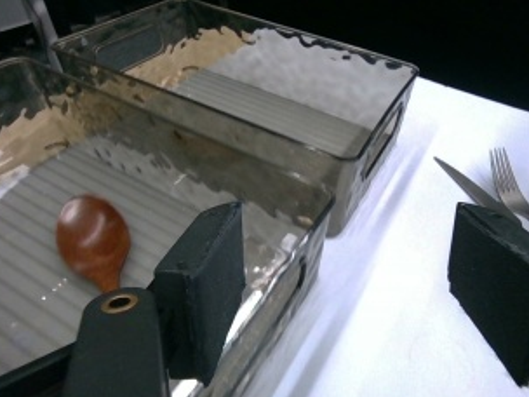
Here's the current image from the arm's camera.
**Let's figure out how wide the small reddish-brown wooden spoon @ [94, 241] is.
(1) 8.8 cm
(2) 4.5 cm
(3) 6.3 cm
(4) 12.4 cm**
(2)

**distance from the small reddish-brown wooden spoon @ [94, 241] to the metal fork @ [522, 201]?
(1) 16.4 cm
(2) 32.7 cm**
(2)

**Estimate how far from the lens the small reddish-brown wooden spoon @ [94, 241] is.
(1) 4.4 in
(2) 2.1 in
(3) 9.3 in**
(3)

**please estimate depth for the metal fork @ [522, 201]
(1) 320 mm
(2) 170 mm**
(1)

